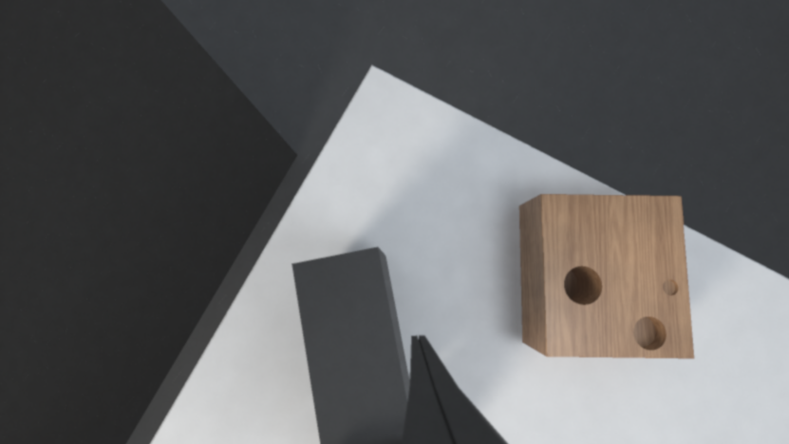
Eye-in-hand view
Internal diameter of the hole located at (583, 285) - 3 centimetres
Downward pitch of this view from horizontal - 83 degrees
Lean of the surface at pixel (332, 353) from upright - 90 degrees
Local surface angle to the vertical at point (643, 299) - 90 degrees
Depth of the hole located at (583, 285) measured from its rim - 4 centimetres
